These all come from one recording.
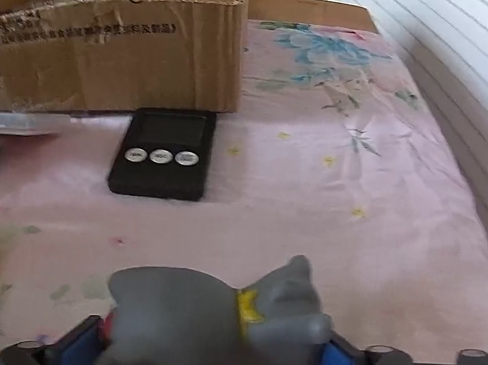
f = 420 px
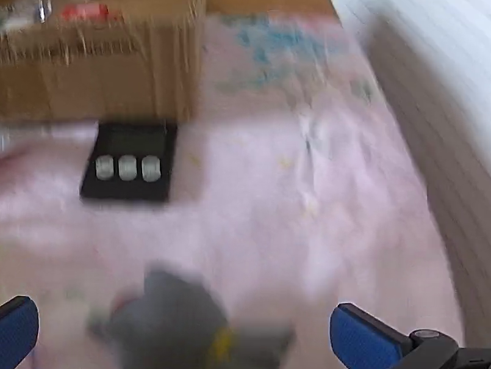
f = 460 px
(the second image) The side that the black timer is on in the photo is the left.
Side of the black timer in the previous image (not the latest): left.
